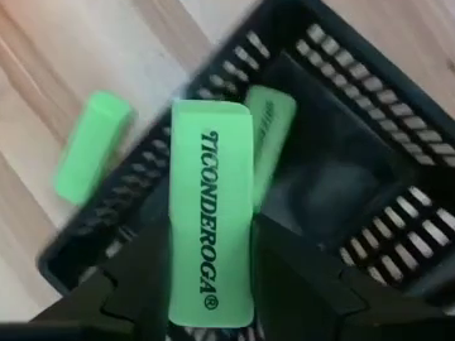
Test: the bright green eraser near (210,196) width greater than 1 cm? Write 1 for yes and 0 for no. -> 1
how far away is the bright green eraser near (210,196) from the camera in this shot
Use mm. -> 101 mm.
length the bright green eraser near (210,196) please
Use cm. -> 5.6 cm.
